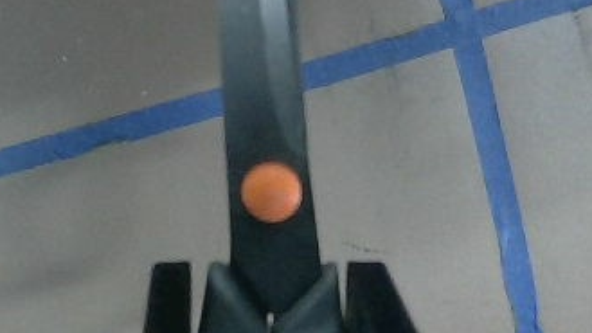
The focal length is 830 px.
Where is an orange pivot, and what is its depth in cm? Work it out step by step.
Pixel: (272, 188)
Edges: (271, 162), (271, 222)
Size in pixels = 222 - 162 = 60 px
True size: about 1.0 cm
Depth = focal length * true size / size in pixels = 830 * 1.0 / 60 = 13.8 cm
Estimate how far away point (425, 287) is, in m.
0.300
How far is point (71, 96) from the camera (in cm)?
28.3
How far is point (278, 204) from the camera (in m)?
0.142
